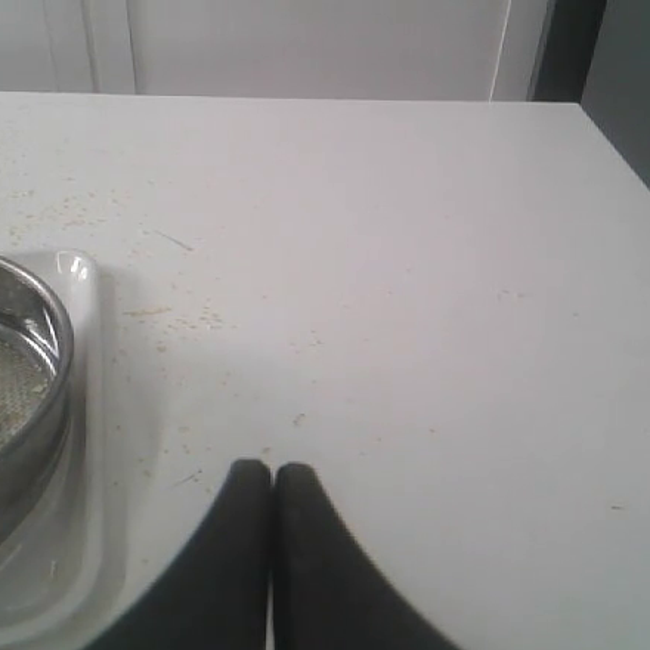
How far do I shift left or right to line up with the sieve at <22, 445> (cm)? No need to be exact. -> 9 cm to the left
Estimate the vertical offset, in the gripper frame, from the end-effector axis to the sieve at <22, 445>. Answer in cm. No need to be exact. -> 7 cm down
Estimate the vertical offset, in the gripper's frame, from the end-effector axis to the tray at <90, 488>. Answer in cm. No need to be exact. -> 11 cm down
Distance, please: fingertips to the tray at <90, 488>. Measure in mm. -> around 221 mm
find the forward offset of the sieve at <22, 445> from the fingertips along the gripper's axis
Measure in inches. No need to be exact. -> around 6 in
